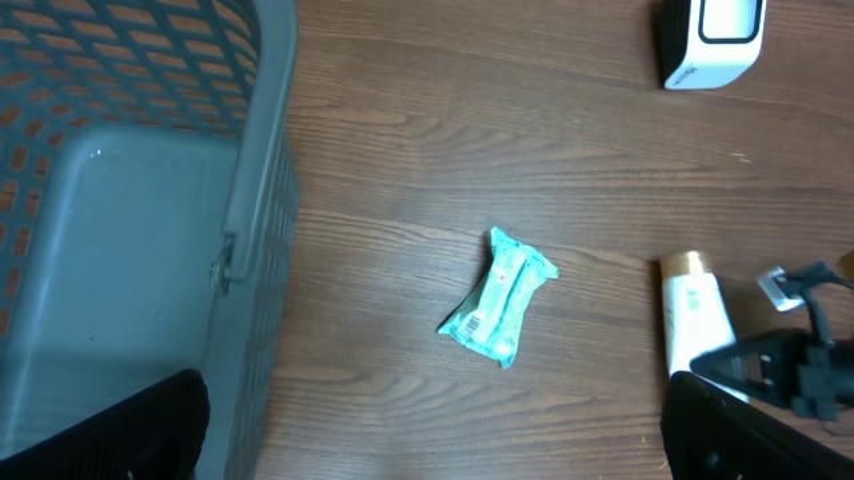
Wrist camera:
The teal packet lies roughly 356 mm from the fingertips.
